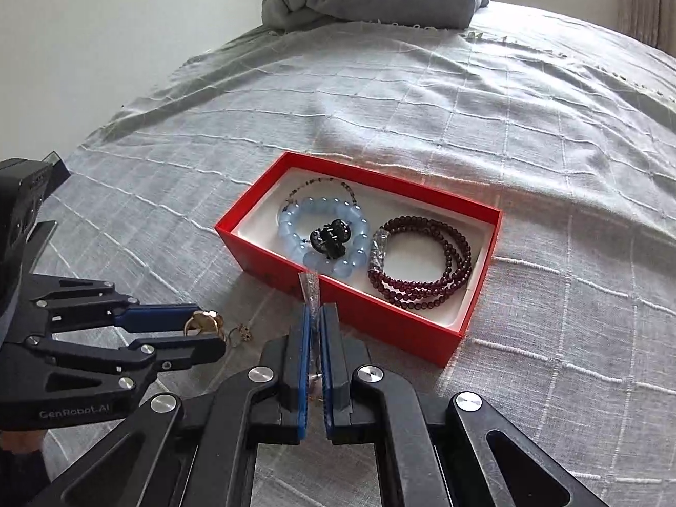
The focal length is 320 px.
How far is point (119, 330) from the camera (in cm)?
24.8
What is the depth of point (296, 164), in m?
0.261
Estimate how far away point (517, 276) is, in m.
0.199
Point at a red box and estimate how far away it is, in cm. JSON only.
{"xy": [432, 335], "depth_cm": 14.9}
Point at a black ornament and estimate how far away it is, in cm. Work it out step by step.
Location: (329, 240)
Endpoints: (315, 250), (350, 231)
Span in the image = √((350 − 315)² + (250 − 231)²) = 40 px
Physical span ≈ 2.4 cm
Distance = focal length × physical span ÷ span in the image = 320 × 2.4 ÷ 40 = 19.2 cm
